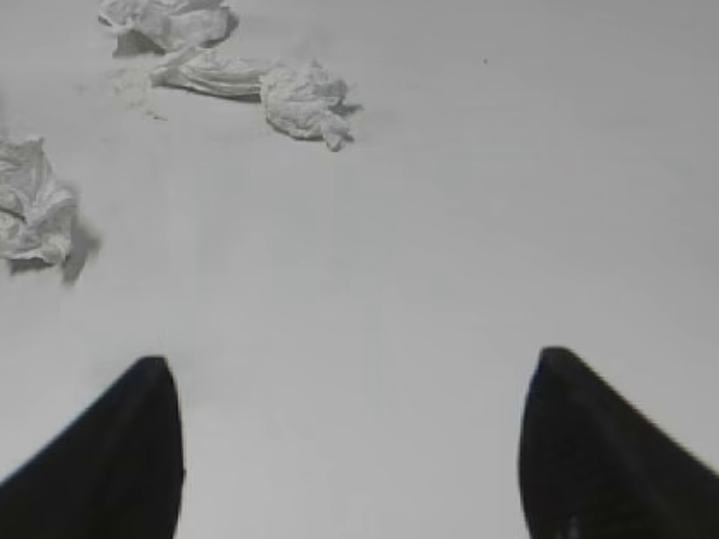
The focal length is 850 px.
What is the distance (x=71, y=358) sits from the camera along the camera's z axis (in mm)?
367

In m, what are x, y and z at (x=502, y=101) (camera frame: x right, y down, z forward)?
(0.079, -0.094, 0.469)

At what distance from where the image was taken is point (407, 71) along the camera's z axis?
48.4cm

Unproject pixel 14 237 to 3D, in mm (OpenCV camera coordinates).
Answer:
(-159, -15, 394)

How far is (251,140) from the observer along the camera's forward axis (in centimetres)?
44.7

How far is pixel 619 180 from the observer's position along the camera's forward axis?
43.3 centimetres

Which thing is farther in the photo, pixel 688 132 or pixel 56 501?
pixel 688 132

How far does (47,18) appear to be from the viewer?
1.674 ft

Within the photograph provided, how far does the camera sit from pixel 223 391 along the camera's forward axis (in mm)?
358

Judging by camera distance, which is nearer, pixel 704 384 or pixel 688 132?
pixel 704 384

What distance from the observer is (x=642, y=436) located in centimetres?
9.5

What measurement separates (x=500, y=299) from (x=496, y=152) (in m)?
0.094

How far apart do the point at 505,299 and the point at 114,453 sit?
0.311 metres

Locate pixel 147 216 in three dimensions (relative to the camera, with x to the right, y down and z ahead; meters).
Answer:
(-0.104, -0.026, 0.416)

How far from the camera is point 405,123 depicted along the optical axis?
45.8 centimetres

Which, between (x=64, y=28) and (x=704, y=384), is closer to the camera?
(x=704, y=384)

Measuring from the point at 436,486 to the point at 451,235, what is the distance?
128 millimetres

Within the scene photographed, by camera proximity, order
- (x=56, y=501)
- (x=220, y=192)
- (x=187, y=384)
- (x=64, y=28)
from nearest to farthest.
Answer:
1. (x=56, y=501)
2. (x=187, y=384)
3. (x=220, y=192)
4. (x=64, y=28)

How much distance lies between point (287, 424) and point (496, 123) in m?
0.207

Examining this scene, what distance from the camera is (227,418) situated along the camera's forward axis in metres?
0.350

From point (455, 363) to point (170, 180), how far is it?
17.4cm

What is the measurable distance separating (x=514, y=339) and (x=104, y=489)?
11.88 inches

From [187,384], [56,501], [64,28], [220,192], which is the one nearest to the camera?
[56,501]
